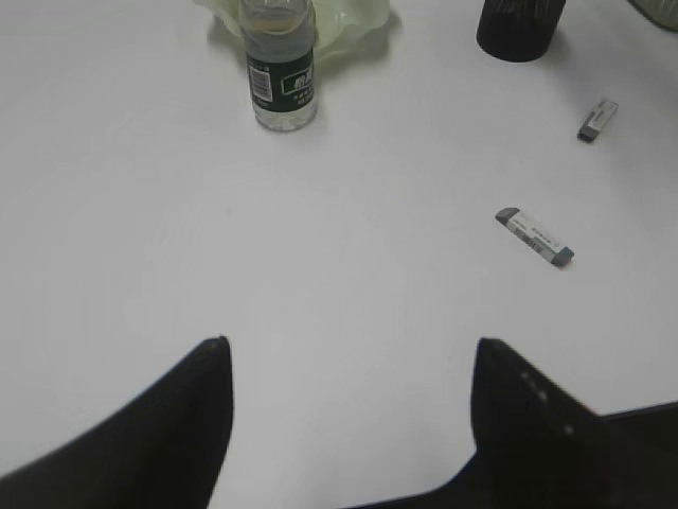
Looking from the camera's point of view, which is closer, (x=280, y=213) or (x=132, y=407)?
(x=132, y=407)

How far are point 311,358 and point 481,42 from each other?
39.5cm

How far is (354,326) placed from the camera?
0.372 m

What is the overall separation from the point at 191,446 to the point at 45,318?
1.098ft

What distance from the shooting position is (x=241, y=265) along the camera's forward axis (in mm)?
401

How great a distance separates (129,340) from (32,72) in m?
0.336

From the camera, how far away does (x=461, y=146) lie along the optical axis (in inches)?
18.79

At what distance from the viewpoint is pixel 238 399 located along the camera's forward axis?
1.120 ft

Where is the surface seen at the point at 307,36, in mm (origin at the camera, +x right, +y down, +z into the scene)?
(-26, -163, 428)

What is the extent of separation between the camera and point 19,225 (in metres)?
0.421

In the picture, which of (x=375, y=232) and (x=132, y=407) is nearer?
(x=132, y=407)

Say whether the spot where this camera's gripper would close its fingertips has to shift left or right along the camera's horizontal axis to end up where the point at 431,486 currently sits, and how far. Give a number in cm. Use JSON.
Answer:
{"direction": "right", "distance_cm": 5.2}

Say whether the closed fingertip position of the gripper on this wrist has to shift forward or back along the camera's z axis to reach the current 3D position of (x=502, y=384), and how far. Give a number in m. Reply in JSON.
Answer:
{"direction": "back", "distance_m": 0.021}

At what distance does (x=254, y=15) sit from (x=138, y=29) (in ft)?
0.790

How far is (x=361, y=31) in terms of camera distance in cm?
51.8

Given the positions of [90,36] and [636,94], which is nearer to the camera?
[636,94]

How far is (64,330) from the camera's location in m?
0.369

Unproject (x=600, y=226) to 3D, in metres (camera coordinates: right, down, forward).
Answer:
(0.211, -0.008, 0.426)

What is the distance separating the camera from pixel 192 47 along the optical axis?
560 mm

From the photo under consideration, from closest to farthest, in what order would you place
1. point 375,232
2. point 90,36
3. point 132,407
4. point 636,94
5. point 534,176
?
point 132,407, point 375,232, point 534,176, point 636,94, point 90,36

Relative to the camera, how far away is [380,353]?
0.360 metres

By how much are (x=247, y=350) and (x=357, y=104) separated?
0.268m

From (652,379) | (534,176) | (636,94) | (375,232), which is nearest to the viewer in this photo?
(652,379)

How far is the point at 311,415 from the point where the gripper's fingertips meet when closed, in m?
0.231

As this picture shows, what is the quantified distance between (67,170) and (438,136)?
1.086ft

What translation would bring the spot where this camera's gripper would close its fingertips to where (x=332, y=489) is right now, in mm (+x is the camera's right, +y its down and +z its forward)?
(-7, 115, 191)

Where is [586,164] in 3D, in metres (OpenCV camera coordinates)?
(0.219, -0.063, 0.465)
